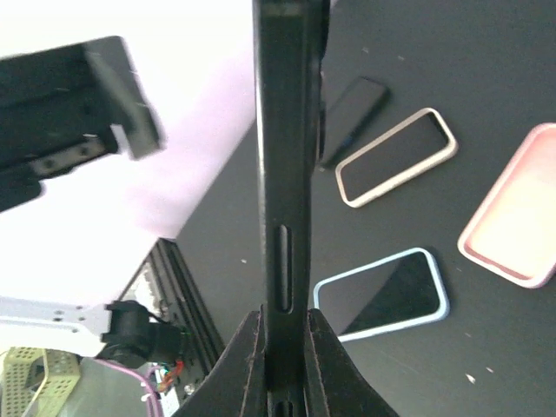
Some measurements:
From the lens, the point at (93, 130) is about 0.201 m away.
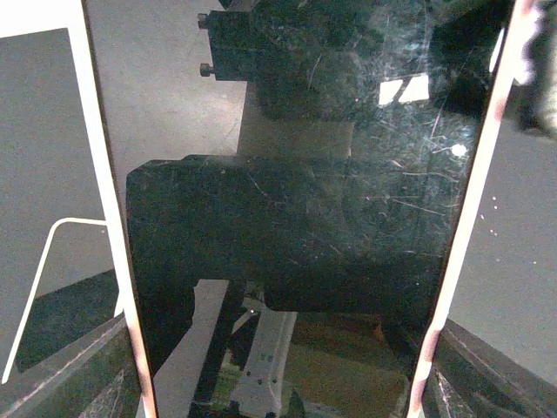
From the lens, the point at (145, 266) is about 0.081 m away.
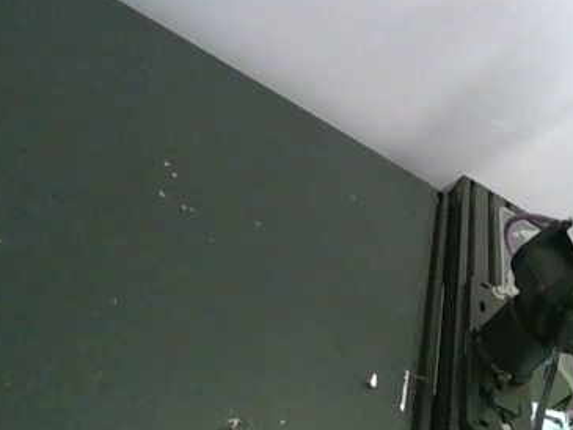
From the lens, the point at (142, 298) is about 0.449 m away.
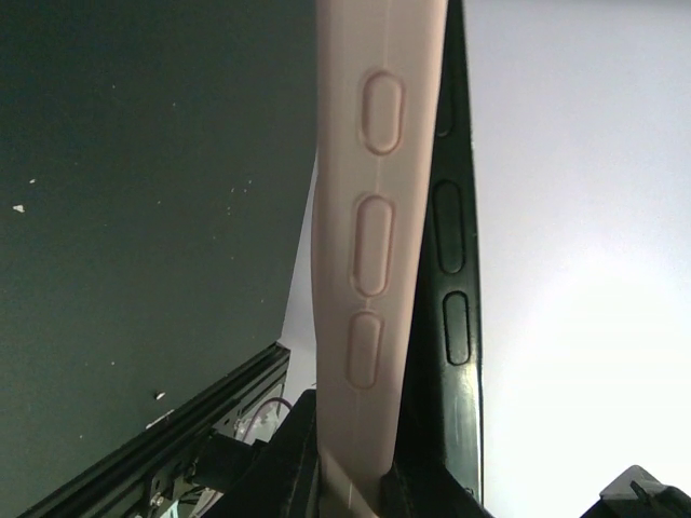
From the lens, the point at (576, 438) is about 0.722 m away.
